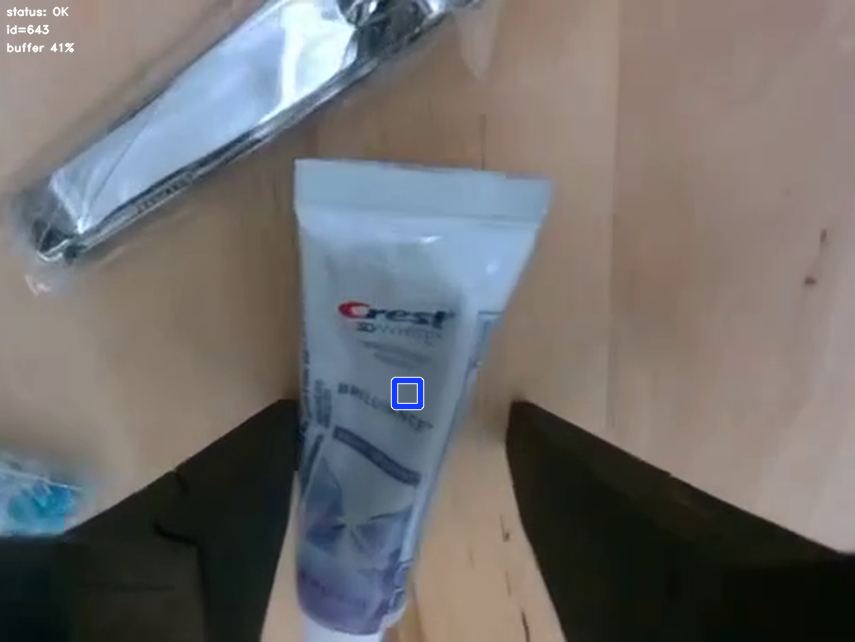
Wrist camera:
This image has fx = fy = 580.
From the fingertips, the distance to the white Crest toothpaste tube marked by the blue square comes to 2.9 cm.
